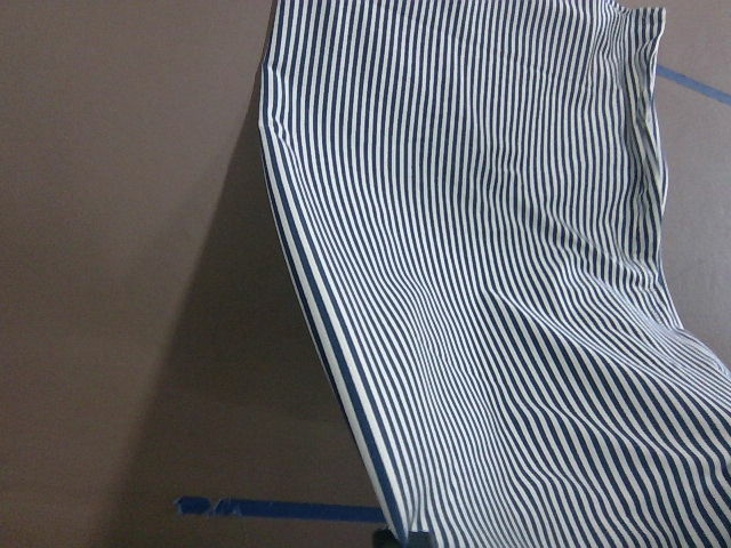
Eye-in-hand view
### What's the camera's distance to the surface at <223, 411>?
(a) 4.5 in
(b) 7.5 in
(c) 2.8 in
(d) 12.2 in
(d)

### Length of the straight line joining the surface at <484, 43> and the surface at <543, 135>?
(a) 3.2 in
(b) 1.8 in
(a)

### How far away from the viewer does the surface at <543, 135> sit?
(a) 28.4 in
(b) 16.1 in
(b)

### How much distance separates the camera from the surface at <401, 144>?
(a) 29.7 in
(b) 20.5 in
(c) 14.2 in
(c)

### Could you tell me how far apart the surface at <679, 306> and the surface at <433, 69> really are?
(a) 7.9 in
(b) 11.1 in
(b)

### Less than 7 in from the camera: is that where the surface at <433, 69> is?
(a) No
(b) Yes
(a)

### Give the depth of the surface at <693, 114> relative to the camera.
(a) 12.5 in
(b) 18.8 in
(b)

